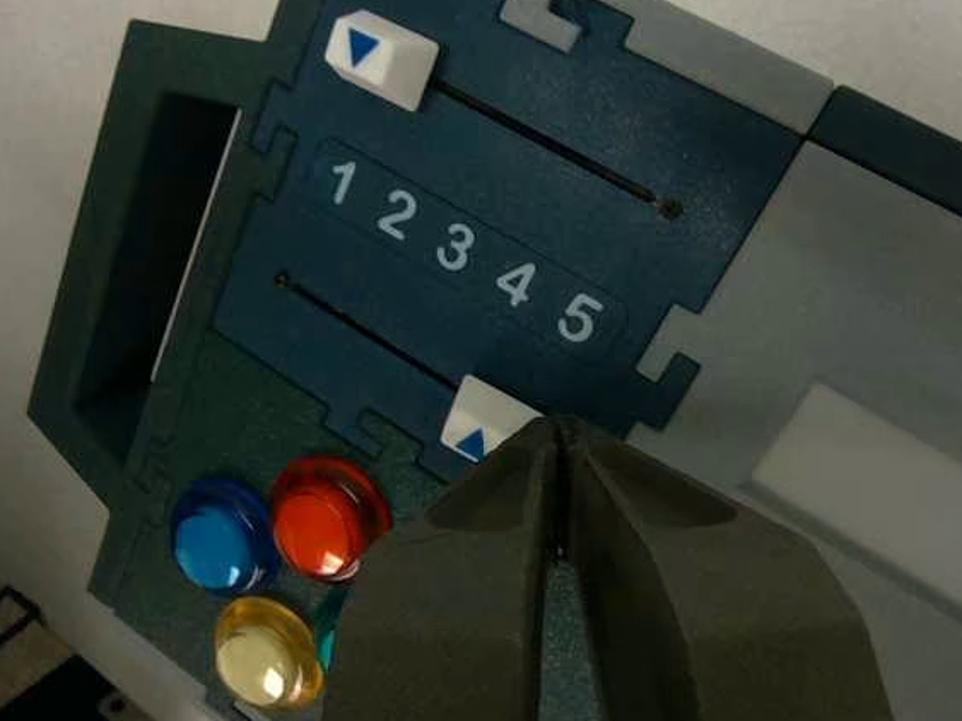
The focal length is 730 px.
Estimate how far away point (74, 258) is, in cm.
18.8
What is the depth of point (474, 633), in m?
0.070
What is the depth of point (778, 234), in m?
0.133
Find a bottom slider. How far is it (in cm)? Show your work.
Pixel: (487, 421)
Edge pixels: (469, 458), (503, 393)
Span in pixels = sqrt((503 - 469)**2 + (458 - 393)**2) = 73 px
Real span ~ 1.5 cm
Depth = focal length * real span / span in pixels = 730 * 1.5 / 73 = 15.0 cm
